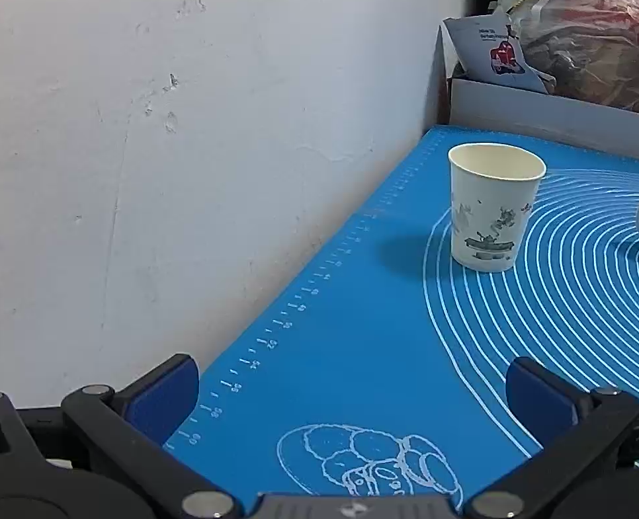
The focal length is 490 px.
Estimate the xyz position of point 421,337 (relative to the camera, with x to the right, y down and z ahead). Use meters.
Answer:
(0.061, 0.047, 0.290)

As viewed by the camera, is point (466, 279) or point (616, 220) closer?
point (466, 279)

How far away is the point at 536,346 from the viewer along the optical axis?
0.276m

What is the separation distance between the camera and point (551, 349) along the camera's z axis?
0.273 meters

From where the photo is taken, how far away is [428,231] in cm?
40.6

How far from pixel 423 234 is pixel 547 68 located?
0.440 meters

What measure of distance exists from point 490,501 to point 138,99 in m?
0.213

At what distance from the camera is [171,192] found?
0.809 feet

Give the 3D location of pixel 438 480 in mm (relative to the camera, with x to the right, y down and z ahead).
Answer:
(51, 99, 201)

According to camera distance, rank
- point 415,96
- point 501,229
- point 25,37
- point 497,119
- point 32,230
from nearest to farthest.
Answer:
point 25,37, point 32,230, point 501,229, point 415,96, point 497,119

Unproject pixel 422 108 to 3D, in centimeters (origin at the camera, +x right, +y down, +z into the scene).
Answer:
(13.8, -20.4, 63.9)

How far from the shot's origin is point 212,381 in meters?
0.258

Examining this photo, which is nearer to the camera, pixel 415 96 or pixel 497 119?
pixel 415 96

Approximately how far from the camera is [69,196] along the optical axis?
18.8 cm

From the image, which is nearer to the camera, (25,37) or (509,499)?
(509,499)

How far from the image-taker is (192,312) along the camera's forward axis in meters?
0.282

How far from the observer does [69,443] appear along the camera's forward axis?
88mm

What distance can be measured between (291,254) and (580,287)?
0.220 meters

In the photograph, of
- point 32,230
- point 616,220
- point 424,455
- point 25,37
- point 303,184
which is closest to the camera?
point 25,37

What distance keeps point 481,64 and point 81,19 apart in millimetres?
617

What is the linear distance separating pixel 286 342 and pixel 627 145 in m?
0.583

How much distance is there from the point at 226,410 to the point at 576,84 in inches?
25.95

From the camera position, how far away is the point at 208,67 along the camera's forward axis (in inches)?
9.76
